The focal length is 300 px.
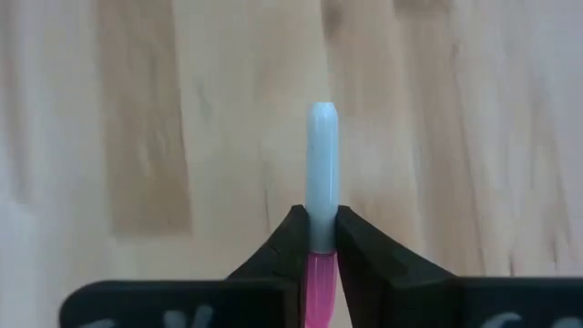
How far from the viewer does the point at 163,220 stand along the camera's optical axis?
0.546ft

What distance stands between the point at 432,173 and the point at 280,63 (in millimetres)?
109

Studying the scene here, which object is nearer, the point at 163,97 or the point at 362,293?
the point at 362,293

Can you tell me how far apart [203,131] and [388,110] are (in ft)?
0.354

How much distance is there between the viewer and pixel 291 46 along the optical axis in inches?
6.80

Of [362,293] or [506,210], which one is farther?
[506,210]

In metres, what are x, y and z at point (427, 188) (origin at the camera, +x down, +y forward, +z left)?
(0.013, 0.171, -0.079)

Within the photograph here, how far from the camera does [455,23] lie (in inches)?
6.92

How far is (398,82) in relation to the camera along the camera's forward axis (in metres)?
0.173

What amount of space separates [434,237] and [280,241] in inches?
5.08

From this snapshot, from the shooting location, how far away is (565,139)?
0.174 meters

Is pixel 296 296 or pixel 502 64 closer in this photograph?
pixel 296 296

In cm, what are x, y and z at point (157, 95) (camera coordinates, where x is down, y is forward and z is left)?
(-4.1, 17.0, 7.8)

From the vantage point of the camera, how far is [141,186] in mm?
167

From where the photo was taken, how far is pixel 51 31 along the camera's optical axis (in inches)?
6.68

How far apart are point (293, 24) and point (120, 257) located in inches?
6.56

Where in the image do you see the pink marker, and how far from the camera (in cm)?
(321, 182), 9.7 cm

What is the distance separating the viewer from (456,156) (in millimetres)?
172
